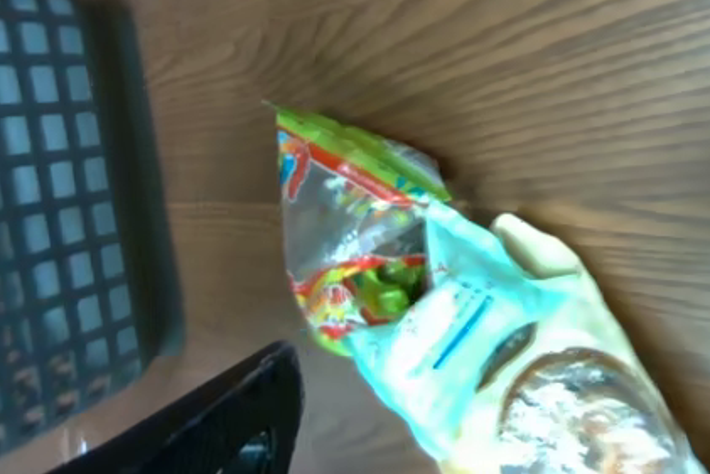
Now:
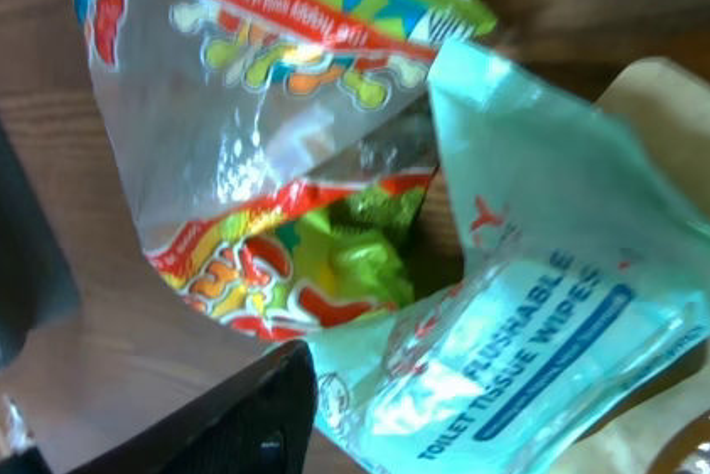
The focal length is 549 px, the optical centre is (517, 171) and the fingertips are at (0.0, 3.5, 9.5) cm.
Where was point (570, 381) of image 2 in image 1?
[464, 341]
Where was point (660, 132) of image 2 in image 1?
[510, 241]
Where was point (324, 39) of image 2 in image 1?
[388, 199]
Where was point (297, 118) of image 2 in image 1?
[371, 228]
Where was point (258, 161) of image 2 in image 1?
[354, 244]
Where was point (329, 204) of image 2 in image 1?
[378, 266]
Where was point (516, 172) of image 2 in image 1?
[450, 254]
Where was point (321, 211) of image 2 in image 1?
[374, 269]
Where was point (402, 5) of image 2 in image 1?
[416, 189]
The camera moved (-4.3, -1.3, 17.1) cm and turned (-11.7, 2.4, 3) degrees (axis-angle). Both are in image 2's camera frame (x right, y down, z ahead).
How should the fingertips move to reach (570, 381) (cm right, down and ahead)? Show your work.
Match in image 1: (464, 341)
Lens distortion: small
Corrected for the turn = (464, 341) rotated by (11.7, -2.4, -3) degrees = (449, 227)
Parallax in y = 227 - 381 = -154 px
Pixels from centre = 227 - 171 = 56 px
Depth = (focal length · move down - pixels from centre · move ahead) / parallax = (549 · (-1.3) - 56 · 17.1) / (-154) = (-713.7 - 957.6) / (-154) = -1671.3 / (-154) = 10.9 cm
Right of the camera = (x - centre x) · depth / focal length = (570 - 517) · 10.9 / 549 = 1.1 cm
Down from the camera = (y - centre y) · depth / focal length = (381 - 171) · 10.9 / 549 = 4.2 cm
Offset = (right, down, depth) - fingertips = (1.1, 4.2, 10.9) - (0.0, 3.5, 9.5) = (1.1, 0.7, 1.4) cm
Between the fingers? maybe
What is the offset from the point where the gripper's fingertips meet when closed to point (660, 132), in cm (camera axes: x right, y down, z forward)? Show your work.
Match in image 1: (510, 241)
Lens distortion: small
Corrected for the turn = (510, 241) rotated by (11.7, -2.4, -3) degrees = (488, 129)
Parallax in x = 488 - 660 = -172 px
Pixels from centre = 488 - 517 = -29 px
Depth = (focal length · move right - pixels from centre · move ahead) / parallax = (549 · (-4.3) - (-29) · 17.1) / (-172) = (-2360.7 - (-495.9)) / (-172) = -1864.8 / (-172) = 10.8 cm
Right of the camera = (x - centre x) · depth / focal length = (660 - 517) · 10.8 / 549 = 2.8 cm
Down from the camera = (y - centre y) · depth / focal length = (132 - 171) · 10.8 / 549 = -0.8 cm
Offset = (right, down, depth) - fingertips = (2.8, -0.8, 10.8) - (0.0, 3.5, 9.5) = (2.8, -4.3, 1.3) cm
Between the fingers? no
